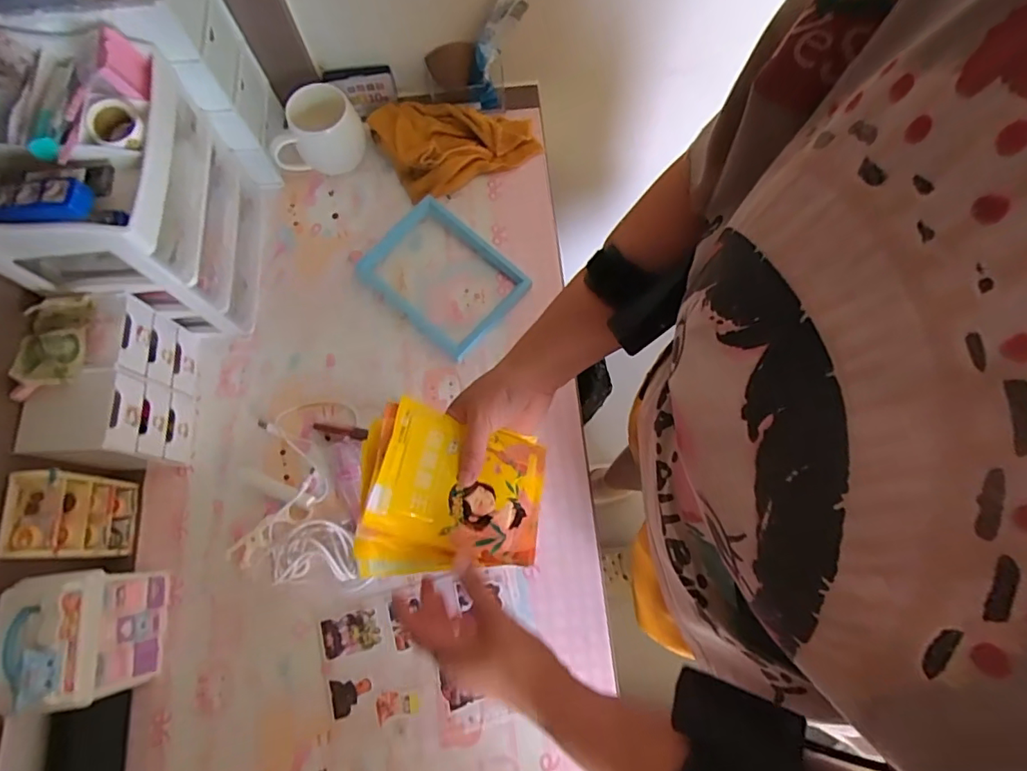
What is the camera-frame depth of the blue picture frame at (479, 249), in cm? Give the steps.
Edge pixels: (391, 227), (500, 321)
Actual size across the view ≈ 18.5 cm
Size in pixels = √((500 - 391)² + (321 - 227)²) = 144 px
Focal length ≈ 530 px
Depth = focal length × actual size / size in pixels = 530 × 18.5 / 144 = 68.1 cm
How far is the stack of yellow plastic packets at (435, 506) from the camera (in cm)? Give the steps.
Edge pixels: (360, 485), (544, 485)
Actual size across the view ≈ 17.0 cm
Size in pixels = 544 - 360 = 184 px
Depth = focal length × actual size / size in pixels = 530 × 17.0 / 184 = 49.0 cm
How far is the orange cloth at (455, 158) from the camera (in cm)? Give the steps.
Edge pixels: (379, 147), (543, 148)
Actual size across the view ≈ 22.3 cm
Size in pixels = √((543 - 379)² + (148 - 147)²) = 164 px
Depth = focal length × actual size / size in pixels = 530 × 22.3 / 164 = 72.1 cm
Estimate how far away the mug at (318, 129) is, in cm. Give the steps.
Edge pixels: (270, 144), (366, 144)
Actual size across the view ≈ 12.6 cm
Size in pixels = 366 - 270 = 96 px
Depth = focal length × actual size / size in pixels = 530 × 12.6 / 96 = 69.6 cm
